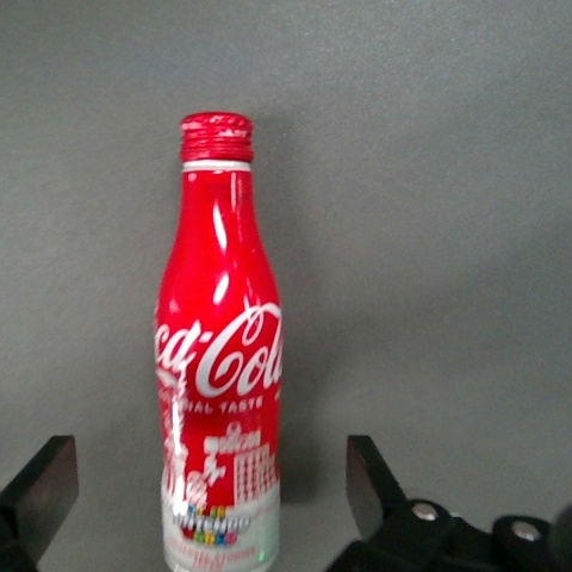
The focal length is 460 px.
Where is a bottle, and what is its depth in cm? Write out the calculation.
Pixel: (216, 381)
Opposite edges: (154, 342), (281, 342)
Size in pixels = 281 − 154 = 127 px
Actual size ≈ 4.8 cm
Distance from the camera = focal length × actual size / size in pixels = 460 × 4.8 / 127 = 17.4 cm
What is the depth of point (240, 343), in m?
0.16
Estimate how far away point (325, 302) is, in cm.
20.9
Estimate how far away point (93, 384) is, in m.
0.22
